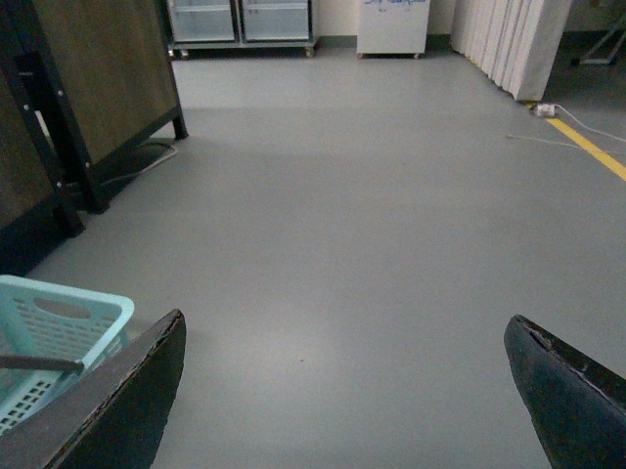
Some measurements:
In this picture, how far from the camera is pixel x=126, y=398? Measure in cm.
I'd estimate 7.2 centimeters.
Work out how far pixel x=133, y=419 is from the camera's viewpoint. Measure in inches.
3.0 inches or so.
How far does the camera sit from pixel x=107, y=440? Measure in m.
Roughly 0.068 meters from the viewpoint.
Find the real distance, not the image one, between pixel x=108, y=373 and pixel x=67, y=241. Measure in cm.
~116.7 centimeters
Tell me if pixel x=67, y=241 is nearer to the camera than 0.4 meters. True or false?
false
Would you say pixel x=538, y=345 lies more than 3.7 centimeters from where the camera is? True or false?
true
